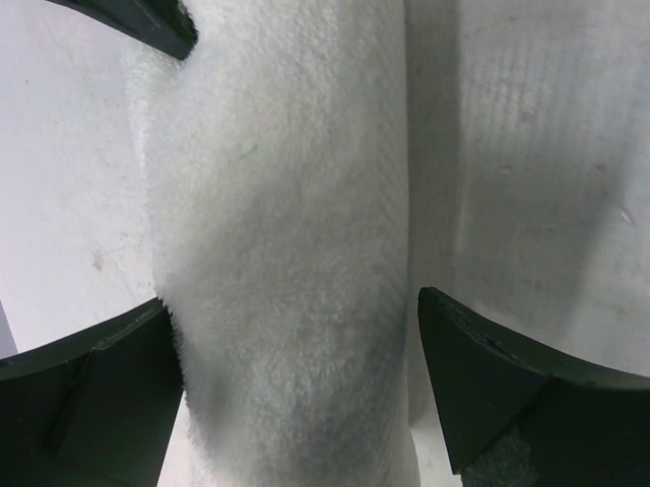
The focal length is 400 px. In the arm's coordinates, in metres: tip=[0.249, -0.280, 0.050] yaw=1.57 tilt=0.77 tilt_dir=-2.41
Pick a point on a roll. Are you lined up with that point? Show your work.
Roll: pixel (284, 253)
Going straight down, the gripper lands at: (309, 294)
Offset right in the picture ≈ 0.009 m (measured in the arm's xy plane; from this camera angle, the point appears left of the landing spot)
Offset up in the picture ≈ 0.026 m
Picture right, in the arm's axes = (cos(yaw), sin(yaw)) = (cos(1.57), sin(1.57)) = (0.001, 1.000)
Picture up, in the arm's axes = (-sin(yaw), cos(yaw)) = (-1.000, 0.001)
Move = offset right × picture right + offset up × picture up = 0.009 × (0.001, 1.000) + 0.026 × (-1.000, 0.001) = (-0.026, 0.009) m
New position = tip + move = (0.249, -0.280) + (-0.026, 0.009) = (0.223, -0.271) m
Length of the move = √((-0.026)² + 0.009²) = 0.028 m
Lined up (within 0.02 m)? 0.028 ≥ 0.02, so no
